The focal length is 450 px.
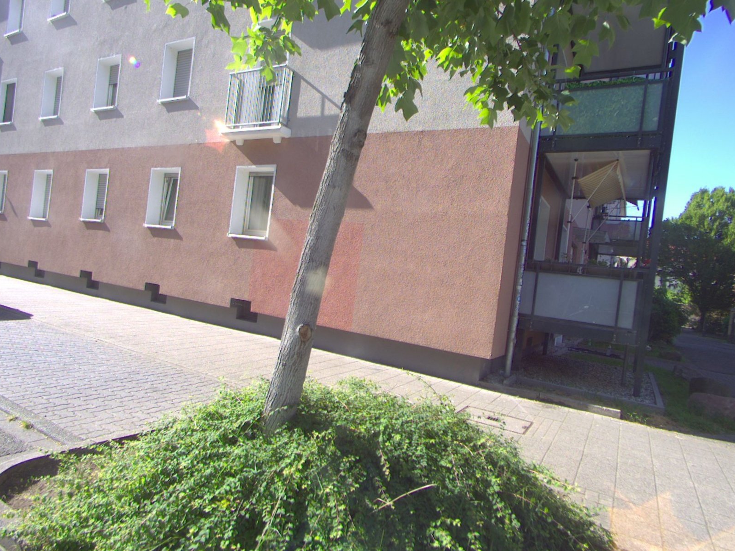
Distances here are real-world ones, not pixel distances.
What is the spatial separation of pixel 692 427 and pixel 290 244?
6.71m

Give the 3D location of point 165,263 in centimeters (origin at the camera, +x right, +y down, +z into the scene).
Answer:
(-457, -25, 1034)

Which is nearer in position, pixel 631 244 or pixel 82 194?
pixel 82 194

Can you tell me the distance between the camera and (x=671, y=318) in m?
20.2

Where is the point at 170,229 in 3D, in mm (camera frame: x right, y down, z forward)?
(-4451, -987, 10295)

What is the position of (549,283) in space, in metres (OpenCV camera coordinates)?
(2.91, 0.13, 7.23)

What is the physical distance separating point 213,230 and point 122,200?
339 centimetres

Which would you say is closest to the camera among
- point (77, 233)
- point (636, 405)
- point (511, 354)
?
point (636, 405)

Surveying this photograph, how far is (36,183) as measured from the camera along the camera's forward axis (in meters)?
13.7

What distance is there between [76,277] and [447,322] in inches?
410

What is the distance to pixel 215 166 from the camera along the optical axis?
9.69m

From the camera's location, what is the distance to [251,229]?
9816 millimetres

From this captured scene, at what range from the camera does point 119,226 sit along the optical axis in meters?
11.3

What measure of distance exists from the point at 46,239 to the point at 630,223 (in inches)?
769

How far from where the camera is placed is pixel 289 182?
8.63 meters

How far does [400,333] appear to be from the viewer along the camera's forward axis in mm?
7222

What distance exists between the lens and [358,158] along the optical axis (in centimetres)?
229

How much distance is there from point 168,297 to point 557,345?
10.8 m

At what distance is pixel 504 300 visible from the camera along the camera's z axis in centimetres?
680

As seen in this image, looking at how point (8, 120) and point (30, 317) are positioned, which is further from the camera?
point (8, 120)

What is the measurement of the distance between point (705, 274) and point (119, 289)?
46.1 m

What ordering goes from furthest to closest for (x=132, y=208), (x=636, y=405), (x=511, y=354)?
(x=132, y=208)
(x=511, y=354)
(x=636, y=405)

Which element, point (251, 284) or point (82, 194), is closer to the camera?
point (251, 284)
